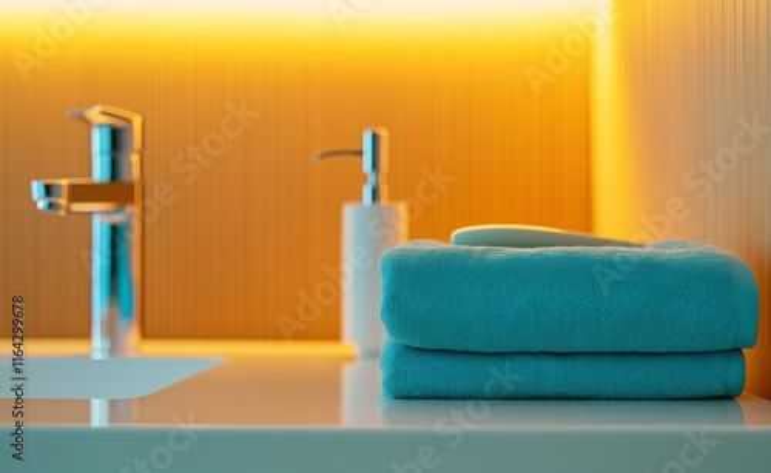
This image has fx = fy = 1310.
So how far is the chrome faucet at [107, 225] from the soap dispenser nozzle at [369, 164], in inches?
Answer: 10.0 in
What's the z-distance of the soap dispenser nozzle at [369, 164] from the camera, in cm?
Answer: 124.3 cm
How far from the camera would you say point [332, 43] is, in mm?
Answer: 1350 mm
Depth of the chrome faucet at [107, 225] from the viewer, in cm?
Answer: 123.4 cm
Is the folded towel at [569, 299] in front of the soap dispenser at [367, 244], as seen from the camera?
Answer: yes
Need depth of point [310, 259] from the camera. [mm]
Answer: 1350 mm
